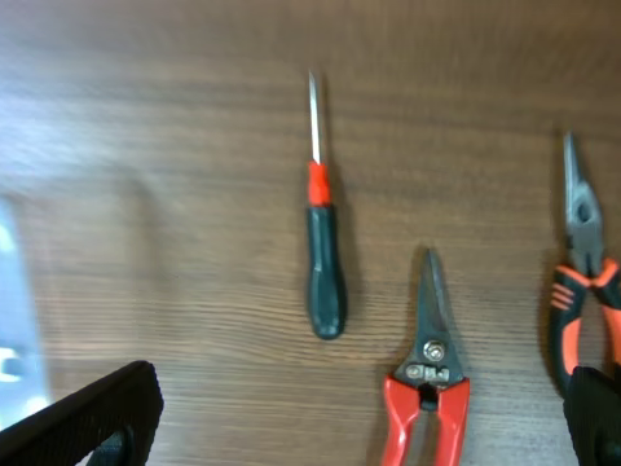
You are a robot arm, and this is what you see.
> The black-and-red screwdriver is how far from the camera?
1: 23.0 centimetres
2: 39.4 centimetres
1
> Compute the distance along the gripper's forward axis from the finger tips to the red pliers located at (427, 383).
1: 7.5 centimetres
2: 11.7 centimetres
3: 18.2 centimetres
2
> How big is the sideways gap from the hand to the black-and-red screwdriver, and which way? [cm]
Left 1.9 centimetres.
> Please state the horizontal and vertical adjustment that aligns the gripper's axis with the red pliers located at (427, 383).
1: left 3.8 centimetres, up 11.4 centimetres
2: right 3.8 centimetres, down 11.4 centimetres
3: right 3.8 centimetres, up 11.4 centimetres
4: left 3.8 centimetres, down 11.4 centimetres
2
